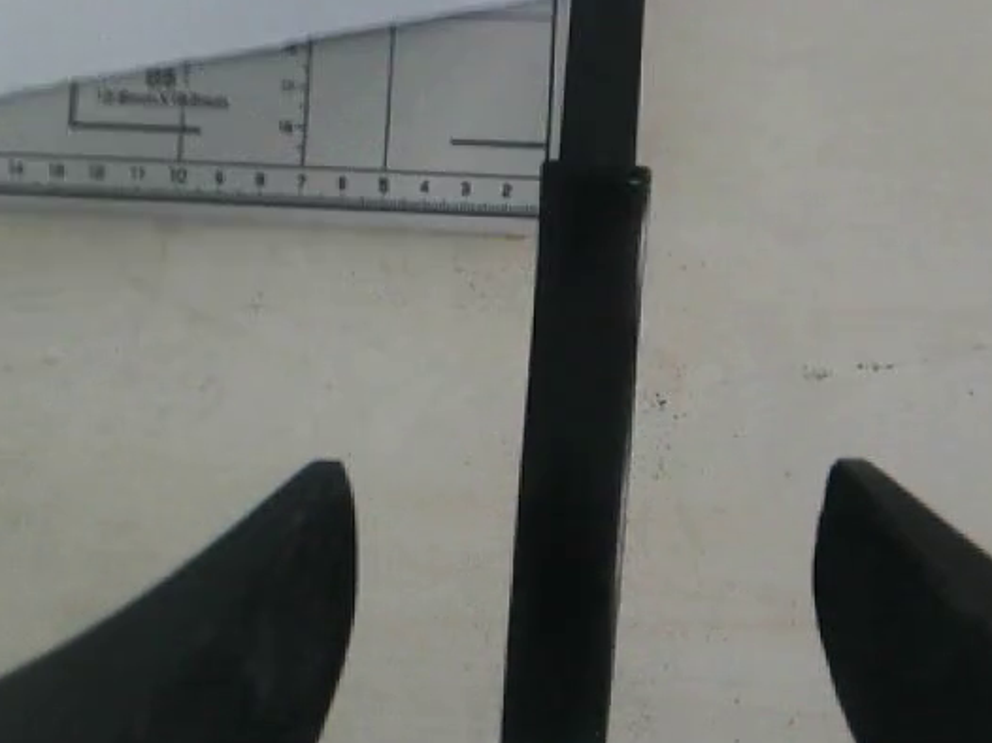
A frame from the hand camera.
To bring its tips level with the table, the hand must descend 0.134 metres.
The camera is 0.255 metres above the table.
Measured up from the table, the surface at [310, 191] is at 0.037 metres.
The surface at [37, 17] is 0.037 metres above the table.
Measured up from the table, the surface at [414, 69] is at 0.037 metres.
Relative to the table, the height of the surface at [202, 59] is 0.037 metres.
